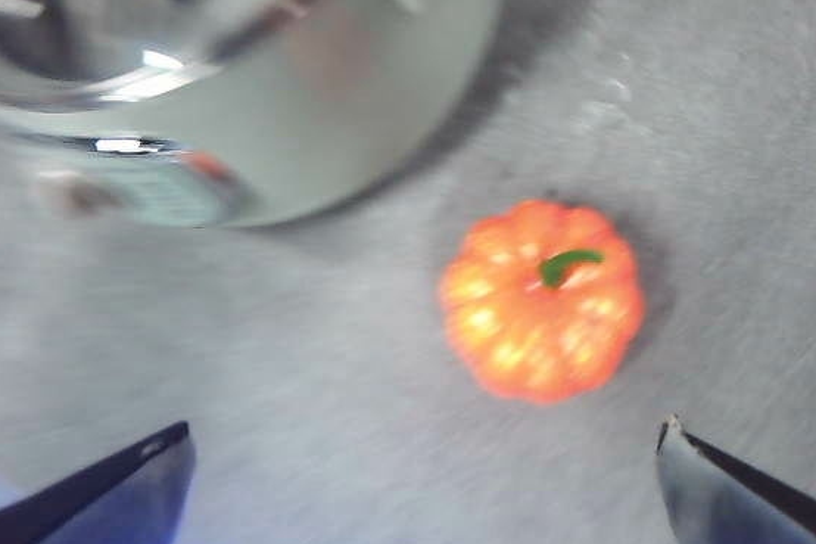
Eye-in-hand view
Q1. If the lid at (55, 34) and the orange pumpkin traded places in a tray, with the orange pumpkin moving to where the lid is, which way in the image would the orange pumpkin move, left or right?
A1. left

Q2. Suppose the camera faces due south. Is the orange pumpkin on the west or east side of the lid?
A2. west

